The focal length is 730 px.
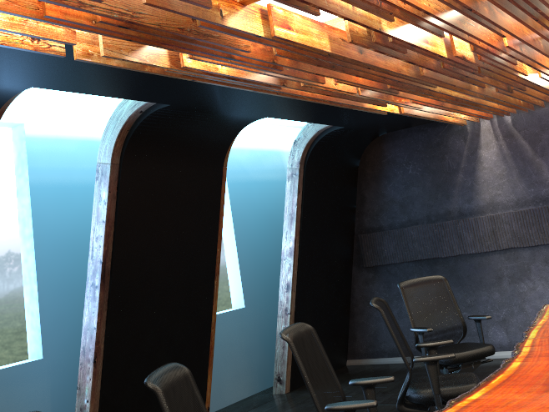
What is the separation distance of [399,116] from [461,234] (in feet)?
6.56

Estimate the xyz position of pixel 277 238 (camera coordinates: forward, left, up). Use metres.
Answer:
(10.77, -0.04, -0.45)

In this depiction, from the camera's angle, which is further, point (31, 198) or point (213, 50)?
point (31, 198)

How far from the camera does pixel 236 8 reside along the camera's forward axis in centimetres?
401

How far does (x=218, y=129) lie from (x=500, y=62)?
2826 millimetres

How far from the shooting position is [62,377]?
23.7ft

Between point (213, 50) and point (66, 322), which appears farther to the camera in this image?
point (66, 322)

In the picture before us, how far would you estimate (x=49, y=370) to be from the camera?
23.3ft

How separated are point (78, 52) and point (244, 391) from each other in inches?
250

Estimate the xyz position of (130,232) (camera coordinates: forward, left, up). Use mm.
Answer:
(6729, 1306, -234)

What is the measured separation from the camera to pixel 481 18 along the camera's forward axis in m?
4.63

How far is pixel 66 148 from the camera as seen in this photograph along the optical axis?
24.9 feet

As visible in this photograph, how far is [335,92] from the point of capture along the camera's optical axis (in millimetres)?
6181

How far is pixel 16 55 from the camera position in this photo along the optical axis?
13.8 ft

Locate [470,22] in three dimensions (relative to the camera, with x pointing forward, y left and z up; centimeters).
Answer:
(496, -136, 125)

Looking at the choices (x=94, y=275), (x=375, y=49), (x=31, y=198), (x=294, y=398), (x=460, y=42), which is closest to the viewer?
(x=375, y=49)

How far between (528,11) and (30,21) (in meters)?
3.04

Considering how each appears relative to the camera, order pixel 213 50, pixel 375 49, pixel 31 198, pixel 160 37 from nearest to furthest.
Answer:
1. pixel 160 37
2. pixel 213 50
3. pixel 375 49
4. pixel 31 198

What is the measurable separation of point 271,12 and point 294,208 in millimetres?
5228

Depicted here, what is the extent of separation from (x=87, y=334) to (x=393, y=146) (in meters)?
5.33

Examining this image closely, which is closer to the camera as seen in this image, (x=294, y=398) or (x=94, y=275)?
(x=94, y=275)

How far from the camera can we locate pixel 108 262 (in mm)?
6576

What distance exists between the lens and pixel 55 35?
367 centimetres
